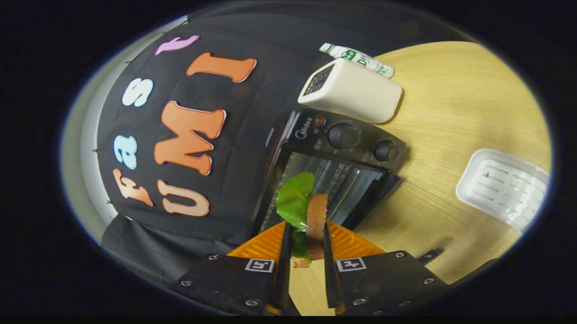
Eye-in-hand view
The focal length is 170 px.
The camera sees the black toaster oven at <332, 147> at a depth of 20.0 centimeters.
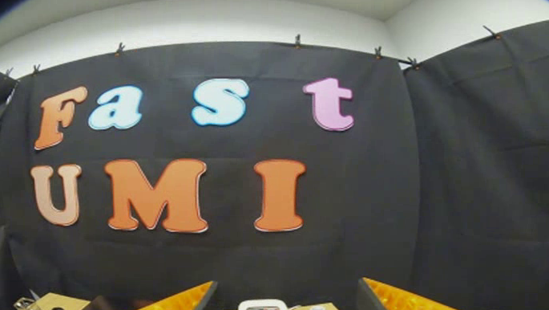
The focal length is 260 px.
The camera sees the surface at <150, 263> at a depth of 74.2 centimeters.
